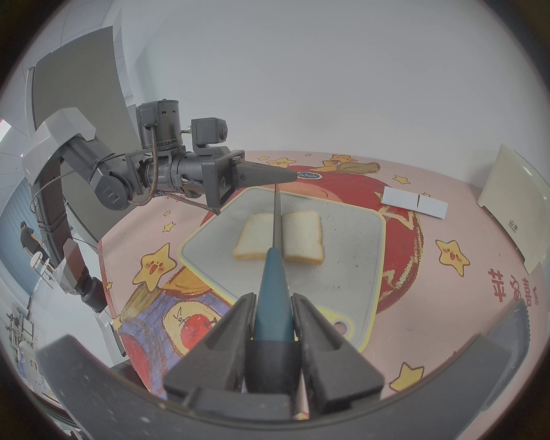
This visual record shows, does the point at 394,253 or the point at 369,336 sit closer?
the point at 369,336

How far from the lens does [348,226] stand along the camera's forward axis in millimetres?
190

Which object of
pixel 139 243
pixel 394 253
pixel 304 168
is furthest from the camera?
pixel 304 168

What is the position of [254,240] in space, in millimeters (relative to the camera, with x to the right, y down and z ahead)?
(-25, 25, 182)

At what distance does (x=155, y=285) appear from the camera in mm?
162

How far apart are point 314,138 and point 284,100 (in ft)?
0.49

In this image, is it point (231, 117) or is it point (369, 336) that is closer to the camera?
point (369, 336)

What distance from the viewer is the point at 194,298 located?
0.15 meters

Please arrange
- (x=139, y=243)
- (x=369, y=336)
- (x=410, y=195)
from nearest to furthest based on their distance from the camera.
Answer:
(x=369, y=336) → (x=410, y=195) → (x=139, y=243)

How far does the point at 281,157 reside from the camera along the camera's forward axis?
436 mm

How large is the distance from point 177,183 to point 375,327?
0.26 m

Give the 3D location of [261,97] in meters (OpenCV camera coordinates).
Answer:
(-0.040, -0.398, 0.395)

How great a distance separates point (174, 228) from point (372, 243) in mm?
325

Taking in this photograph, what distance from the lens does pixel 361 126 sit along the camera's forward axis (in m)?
0.33

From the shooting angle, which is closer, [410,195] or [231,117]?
[410,195]

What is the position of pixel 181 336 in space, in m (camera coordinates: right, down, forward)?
(-0.097, 0.121, 0.114)

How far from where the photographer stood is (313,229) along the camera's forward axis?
0.18 meters

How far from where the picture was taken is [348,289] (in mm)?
129

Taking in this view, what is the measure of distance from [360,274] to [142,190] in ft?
0.96

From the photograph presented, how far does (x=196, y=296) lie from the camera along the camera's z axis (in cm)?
14.9

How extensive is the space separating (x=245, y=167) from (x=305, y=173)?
0.670 feet

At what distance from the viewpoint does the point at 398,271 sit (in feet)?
0.43

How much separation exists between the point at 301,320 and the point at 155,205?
452 mm
